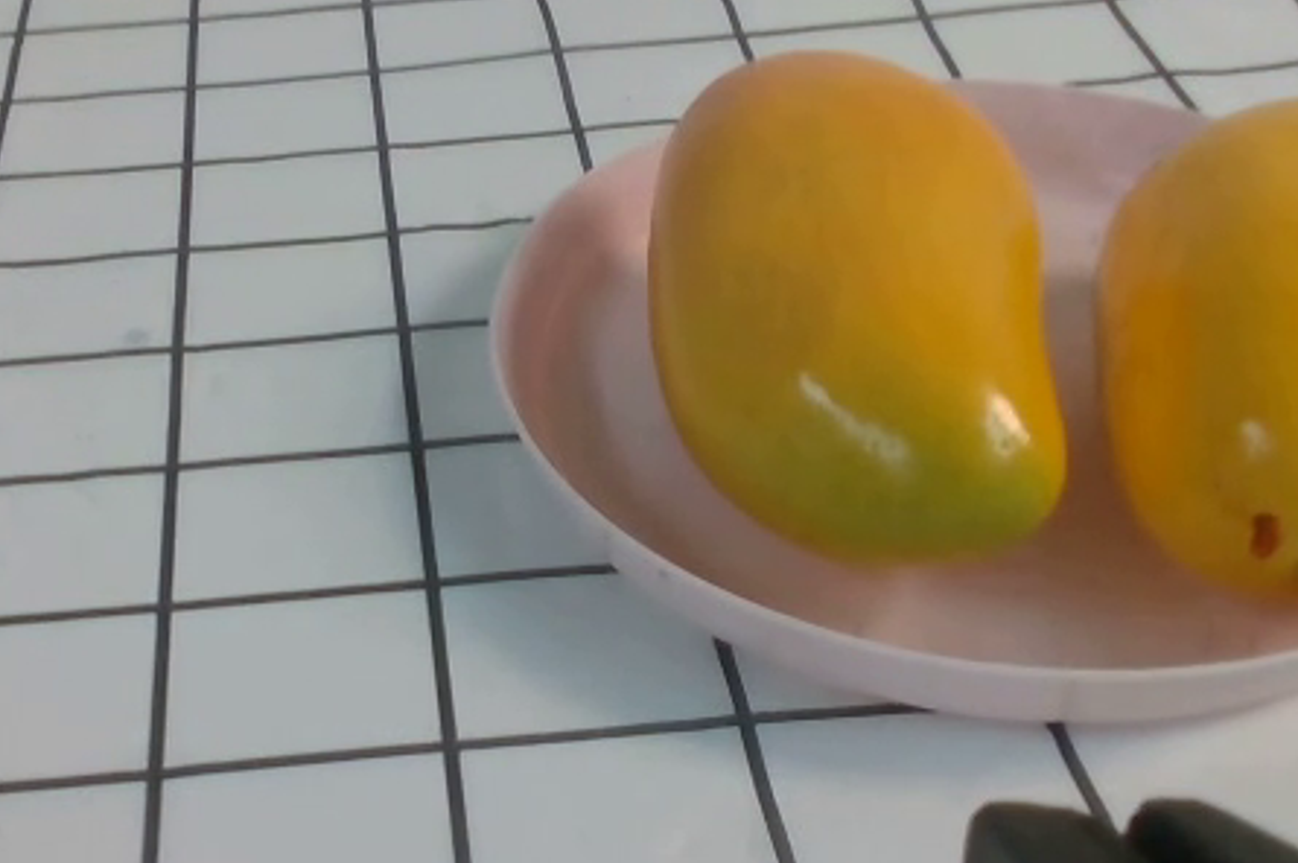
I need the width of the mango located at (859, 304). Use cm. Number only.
6.3
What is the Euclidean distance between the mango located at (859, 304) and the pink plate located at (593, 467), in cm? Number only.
6.8
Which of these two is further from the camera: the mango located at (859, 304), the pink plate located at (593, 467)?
pink plate
